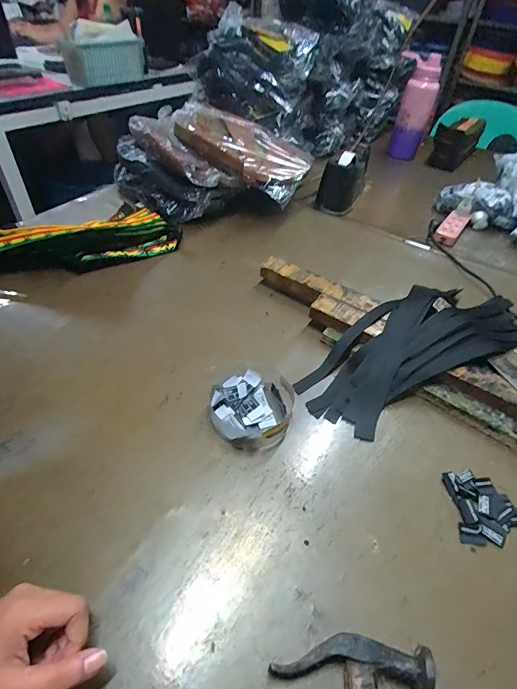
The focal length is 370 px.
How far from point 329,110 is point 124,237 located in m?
0.715

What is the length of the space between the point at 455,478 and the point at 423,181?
1052mm

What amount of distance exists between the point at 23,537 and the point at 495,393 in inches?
21.06

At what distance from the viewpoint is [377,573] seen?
13.53 inches

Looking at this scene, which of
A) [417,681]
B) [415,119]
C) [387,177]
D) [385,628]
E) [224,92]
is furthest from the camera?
[387,177]

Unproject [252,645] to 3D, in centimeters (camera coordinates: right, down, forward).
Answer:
(-0.5, 24.3, 30.2)

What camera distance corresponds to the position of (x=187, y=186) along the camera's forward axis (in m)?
0.706

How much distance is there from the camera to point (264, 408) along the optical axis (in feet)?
1.471

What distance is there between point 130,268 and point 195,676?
0.560m

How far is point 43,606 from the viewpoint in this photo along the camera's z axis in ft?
0.869

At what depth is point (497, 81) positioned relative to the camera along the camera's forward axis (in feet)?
6.704

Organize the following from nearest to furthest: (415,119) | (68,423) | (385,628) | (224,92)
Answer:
(385,628) < (68,423) < (224,92) < (415,119)

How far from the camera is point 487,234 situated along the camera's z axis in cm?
88.1

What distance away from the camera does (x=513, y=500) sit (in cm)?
39.9

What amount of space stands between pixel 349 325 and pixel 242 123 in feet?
1.788

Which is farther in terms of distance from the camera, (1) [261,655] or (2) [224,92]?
(2) [224,92]

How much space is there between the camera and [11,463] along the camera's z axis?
0.401m

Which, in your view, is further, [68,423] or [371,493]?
[68,423]

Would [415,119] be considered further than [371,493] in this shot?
Yes

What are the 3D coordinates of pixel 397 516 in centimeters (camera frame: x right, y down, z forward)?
(14.1, 17.4, 38.1)

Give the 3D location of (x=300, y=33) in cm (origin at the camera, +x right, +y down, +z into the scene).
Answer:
(9.1, -67.1, 80.8)

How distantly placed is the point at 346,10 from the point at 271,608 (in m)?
1.170

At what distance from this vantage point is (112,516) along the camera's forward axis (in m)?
0.372
